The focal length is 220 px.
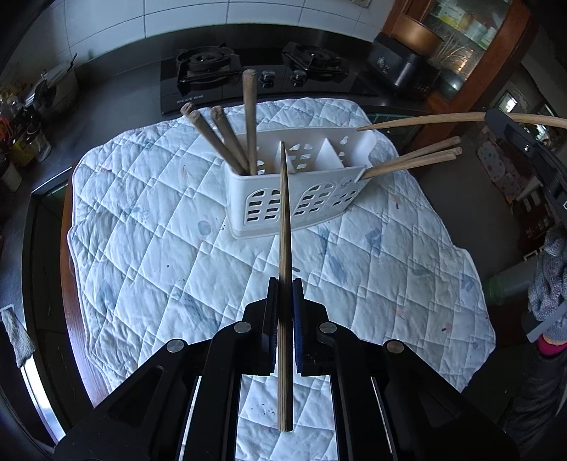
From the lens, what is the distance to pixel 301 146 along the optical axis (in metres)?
0.261

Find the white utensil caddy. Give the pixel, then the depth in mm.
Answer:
(301, 188), 228 mm

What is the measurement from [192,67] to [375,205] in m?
0.635

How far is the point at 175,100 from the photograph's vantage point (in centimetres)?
44.9

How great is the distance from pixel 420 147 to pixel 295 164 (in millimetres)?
1035

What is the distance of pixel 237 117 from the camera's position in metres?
0.419

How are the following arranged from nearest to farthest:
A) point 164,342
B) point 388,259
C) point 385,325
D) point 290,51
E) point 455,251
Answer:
1. point 164,342
2. point 385,325
3. point 388,259
4. point 455,251
5. point 290,51

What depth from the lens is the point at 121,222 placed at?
0.918 feet

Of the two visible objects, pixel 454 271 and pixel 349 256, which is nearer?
pixel 349 256

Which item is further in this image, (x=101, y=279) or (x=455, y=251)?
(x=455, y=251)

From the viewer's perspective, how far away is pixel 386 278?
33.3 centimetres

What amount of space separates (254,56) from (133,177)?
0.671 meters

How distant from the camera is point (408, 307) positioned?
31.8 centimetres

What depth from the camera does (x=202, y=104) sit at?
0.459 meters

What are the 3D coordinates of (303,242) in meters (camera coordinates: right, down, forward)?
(0.027, 0.020, 0.329)

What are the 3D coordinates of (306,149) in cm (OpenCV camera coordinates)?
(2.5, -10.2, 26.6)

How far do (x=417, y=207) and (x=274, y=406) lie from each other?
1.524 feet

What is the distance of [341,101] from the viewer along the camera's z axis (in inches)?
20.98
